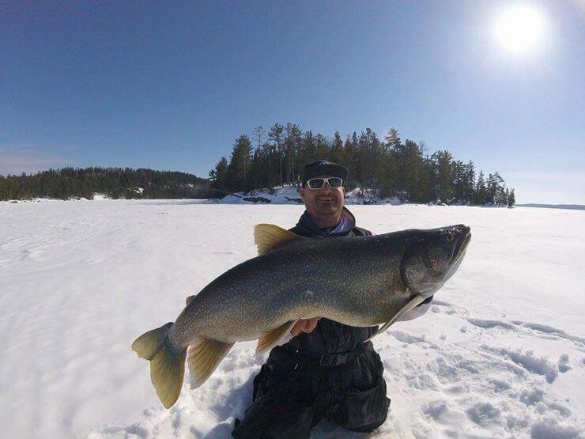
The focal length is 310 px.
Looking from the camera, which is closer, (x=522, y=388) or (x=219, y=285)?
(x=219, y=285)

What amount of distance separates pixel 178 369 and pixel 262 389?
3.33 feet

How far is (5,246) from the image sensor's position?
968 centimetres

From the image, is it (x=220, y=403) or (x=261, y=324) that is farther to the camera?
(x=220, y=403)

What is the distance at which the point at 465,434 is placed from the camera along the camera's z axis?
2418 mm

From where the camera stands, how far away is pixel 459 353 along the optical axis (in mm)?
3469

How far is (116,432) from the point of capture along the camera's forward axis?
2.51 m

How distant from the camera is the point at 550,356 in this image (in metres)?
3.35

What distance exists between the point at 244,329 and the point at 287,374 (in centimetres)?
110

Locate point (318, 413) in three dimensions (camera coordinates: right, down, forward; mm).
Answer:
(222, 1671, 2711)

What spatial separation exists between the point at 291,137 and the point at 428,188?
85.6 ft

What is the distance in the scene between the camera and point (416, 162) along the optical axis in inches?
2110

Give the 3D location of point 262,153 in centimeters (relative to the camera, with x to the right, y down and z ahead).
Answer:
(-557, -1234, 5906)

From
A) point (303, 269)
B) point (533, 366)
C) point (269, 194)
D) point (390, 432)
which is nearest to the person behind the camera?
point (303, 269)

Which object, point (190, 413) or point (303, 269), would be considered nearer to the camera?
point (303, 269)

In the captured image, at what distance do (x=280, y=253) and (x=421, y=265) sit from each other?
0.90m

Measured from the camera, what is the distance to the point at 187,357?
2.15 m

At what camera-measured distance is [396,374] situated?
3234 mm

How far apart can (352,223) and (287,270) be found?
4.90 feet

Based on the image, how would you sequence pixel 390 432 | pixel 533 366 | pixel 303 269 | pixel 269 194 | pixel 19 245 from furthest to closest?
pixel 269 194, pixel 19 245, pixel 533 366, pixel 390 432, pixel 303 269

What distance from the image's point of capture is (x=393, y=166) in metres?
52.5

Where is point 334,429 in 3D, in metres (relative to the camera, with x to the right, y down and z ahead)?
(0.36, 1.81, 2.71)

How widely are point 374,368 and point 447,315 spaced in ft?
7.39
